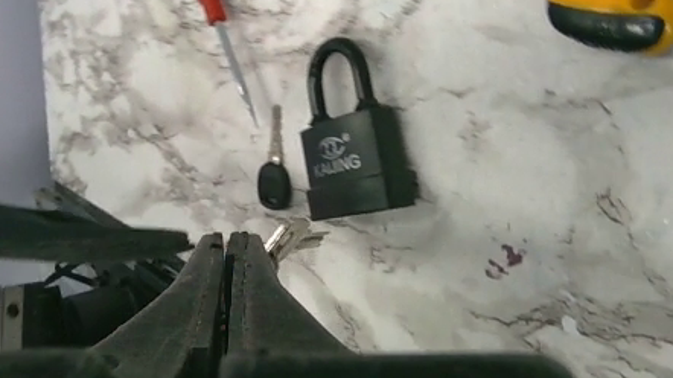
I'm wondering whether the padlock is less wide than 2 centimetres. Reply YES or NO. NO
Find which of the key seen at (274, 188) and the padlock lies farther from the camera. the key
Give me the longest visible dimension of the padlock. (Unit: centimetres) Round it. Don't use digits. eight centimetres
